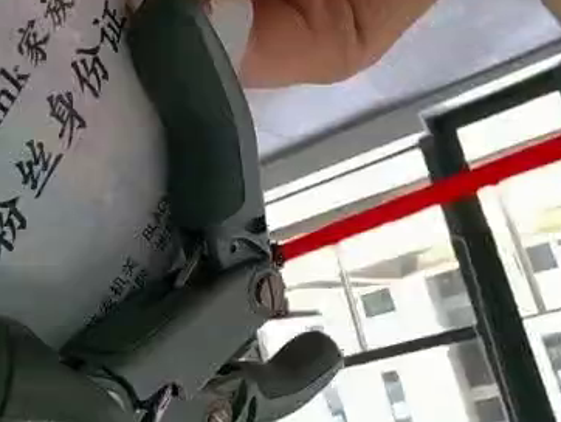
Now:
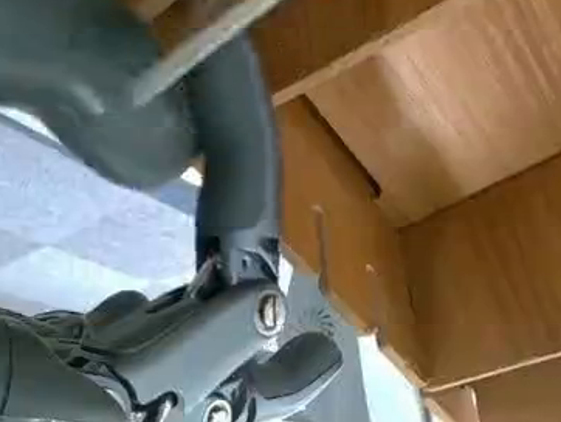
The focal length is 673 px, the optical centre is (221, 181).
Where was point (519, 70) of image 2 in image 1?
out of view
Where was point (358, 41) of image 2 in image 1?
out of view
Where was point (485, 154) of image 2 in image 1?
out of view
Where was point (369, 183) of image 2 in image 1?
out of view
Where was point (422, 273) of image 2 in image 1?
out of view
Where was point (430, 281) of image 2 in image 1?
out of view
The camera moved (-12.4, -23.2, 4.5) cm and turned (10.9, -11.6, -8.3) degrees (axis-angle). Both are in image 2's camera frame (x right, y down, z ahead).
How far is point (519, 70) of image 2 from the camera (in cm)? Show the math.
Same point in image 1: out of view, so can't triangulate
Depth ≈ 17.3 cm
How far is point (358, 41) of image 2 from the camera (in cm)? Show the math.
Same point in image 1: out of view, so can't triangulate
Depth ≈ 12.6 cm
